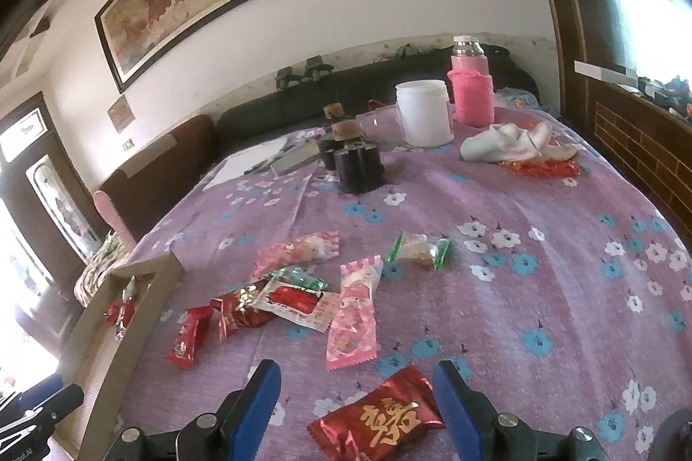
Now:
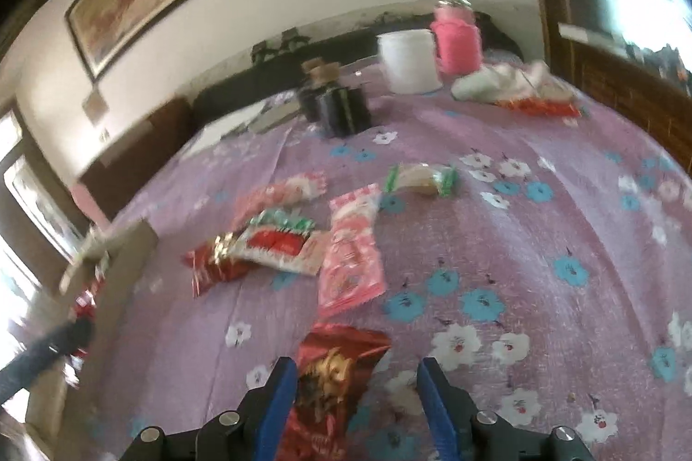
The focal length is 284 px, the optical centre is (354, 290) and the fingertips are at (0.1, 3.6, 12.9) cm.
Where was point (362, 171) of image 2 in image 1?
[372, 233]
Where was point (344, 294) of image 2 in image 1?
[346, 353]
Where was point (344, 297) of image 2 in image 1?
[346, 356]
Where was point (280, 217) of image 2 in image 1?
[297, 275]
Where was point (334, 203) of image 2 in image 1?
[344, 267]
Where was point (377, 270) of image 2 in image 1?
[374, 337]
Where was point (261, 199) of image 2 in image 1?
[281, 254]
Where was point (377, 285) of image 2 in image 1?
[371, 350]
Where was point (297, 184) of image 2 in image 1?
[314, 244]
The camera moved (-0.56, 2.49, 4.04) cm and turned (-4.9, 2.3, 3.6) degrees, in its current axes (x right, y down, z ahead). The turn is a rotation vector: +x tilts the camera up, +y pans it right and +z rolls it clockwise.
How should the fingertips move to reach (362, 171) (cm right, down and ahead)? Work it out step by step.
Same point in image 1: (372, 233)
Lens distortion: too large to triangulate
Estimated depth ~ 23.7 cm
Right of the camera ~ 0.7 cm
Down from the camera ~ -10.6 cm
Offset = (right, down, depth) - fingertips = (0.7, -10.6, 23.7) - (0.1, 3.6, 12.9) = (0.6, -14.2, 10.8) cm
Between the fingers? no
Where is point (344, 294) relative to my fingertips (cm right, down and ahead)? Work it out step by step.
Same point in image 1: (346, 353)
Lens distortion: small
Without the rotation = (346, 353) rotated by (4.9, -2.3, -3.6) degrees = (338, 329)
Parallax in y = 329 - 294 = 35 px
Pixels from centre = 329 - 290 = 39 px
Depth = (focal length * move down - pixels from centre * move ahead) / parallax = (284 * 2.49 - 39 * 4.04) / 35 = (707.16 - 157.56) / 35 = 549.6 / 35 = 15.7 cm
Right of the camera = (x - centre x) * depth / focal length = (344 - 354) * 15.7 / 284 = -0.6 cm
Down from the camera = (y - centre y) * depth / focal length = (294 - 290) * 15.7 / 284 = 0.2 cm
Offset = (right, down, depth) - fingertips = (-0.6, 0.2, 15.7) - (0.1, 3.6, 12.9) = (-0.7, -3.4, 2.8) cm
Between the fingers? no
